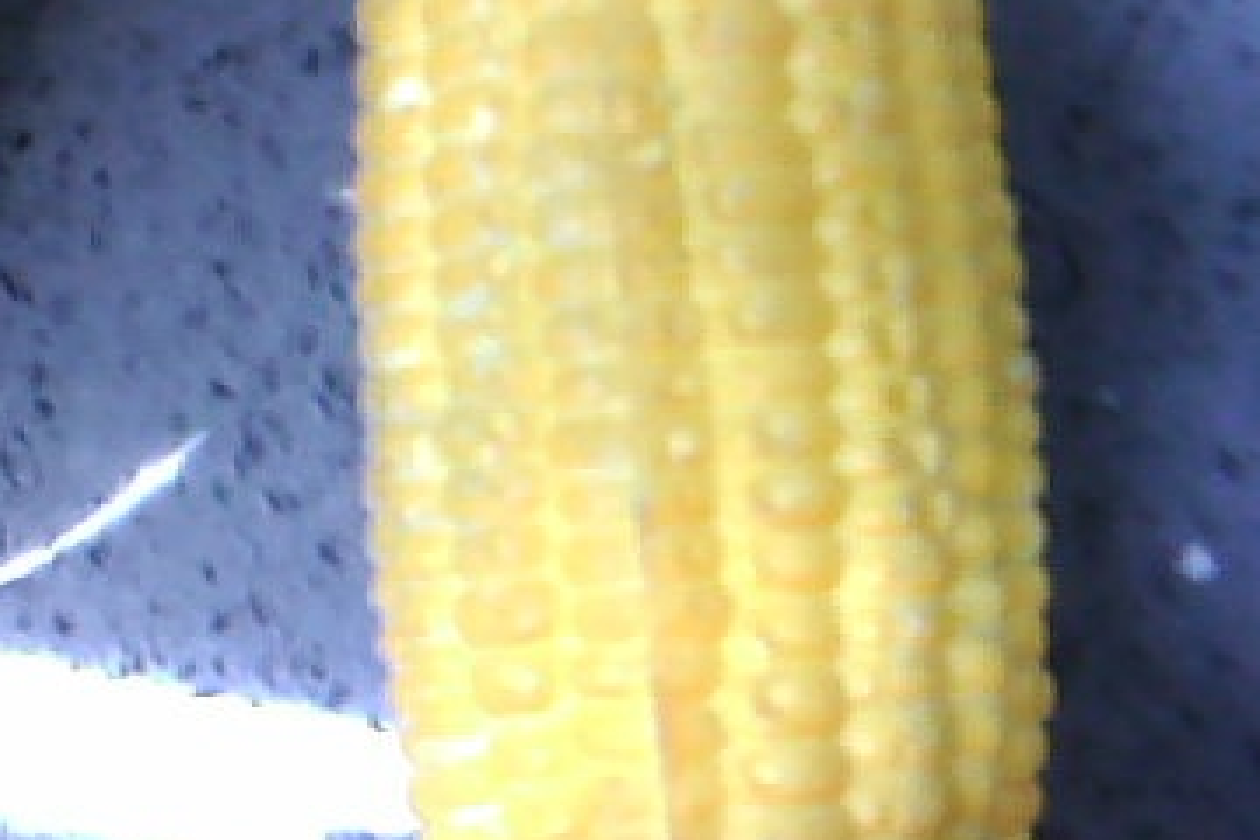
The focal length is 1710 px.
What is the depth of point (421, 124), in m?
0.11
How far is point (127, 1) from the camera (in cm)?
16.1
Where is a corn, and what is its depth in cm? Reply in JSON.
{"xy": [705, 372], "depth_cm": 10.3}
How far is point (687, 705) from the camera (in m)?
0.10
